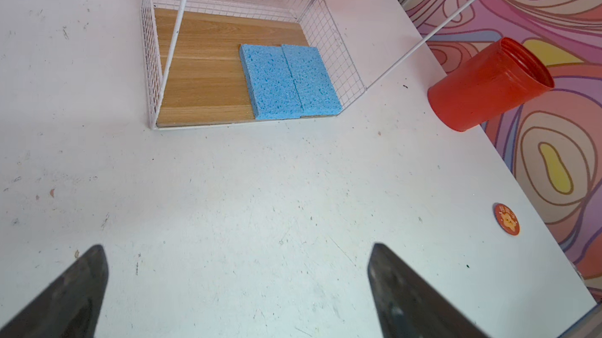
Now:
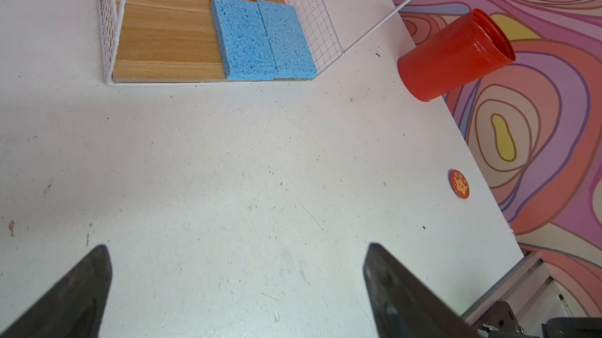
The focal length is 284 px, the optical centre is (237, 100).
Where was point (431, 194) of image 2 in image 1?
[474, 230]
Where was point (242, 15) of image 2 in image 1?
[268, 60]
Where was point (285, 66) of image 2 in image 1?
[310, 105]
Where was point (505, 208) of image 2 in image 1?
[568, 247]
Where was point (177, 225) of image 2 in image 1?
[214, 258]
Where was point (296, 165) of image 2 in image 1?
[325, 200]
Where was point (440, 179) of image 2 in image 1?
[484, 214]
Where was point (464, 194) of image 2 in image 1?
[514, 231]
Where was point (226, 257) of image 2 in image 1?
[260, 290]
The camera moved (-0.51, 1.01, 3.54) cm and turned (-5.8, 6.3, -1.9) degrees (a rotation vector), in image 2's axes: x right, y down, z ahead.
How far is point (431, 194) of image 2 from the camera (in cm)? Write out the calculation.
Match in image 1: (474, 230)
Lens distortion: small, but non-square pixels can throw off triangulation
Depth by eye ≈ 48.6 cm
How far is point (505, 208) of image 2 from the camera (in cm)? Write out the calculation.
Match in image 1: (568, 247)
Lens distortion: small, but non-square pixels can throw off triangulation
Depth by eye ≈ 60.8 cm
